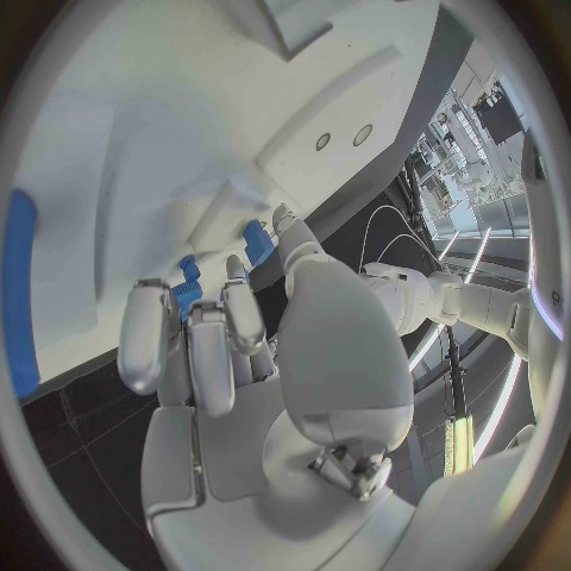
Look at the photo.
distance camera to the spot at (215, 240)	5 in
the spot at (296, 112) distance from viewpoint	3 in
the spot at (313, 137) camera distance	3 in
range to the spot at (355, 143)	4 in
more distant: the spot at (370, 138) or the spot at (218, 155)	the spot at (370, 138)
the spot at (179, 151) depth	2 in
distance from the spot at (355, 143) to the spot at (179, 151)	5 in
